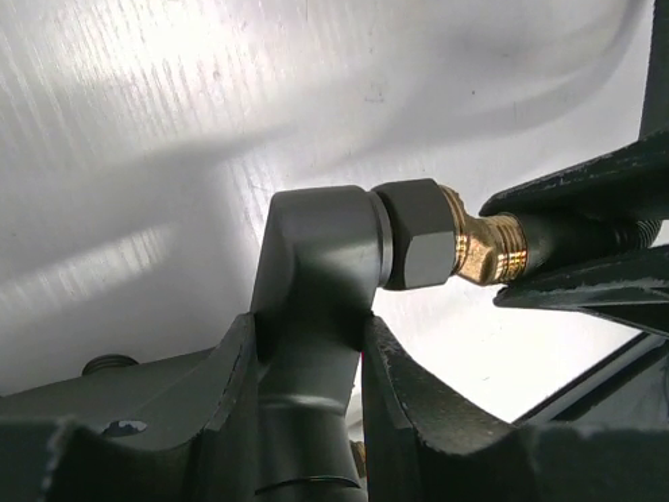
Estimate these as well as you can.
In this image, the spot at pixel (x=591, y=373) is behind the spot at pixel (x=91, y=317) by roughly 0.201 meters.
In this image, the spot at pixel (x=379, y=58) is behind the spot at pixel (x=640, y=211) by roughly 0.046 meters.
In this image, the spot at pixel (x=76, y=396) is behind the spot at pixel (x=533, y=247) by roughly 0.026 meters.
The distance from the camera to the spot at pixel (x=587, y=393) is 0.387 meters.
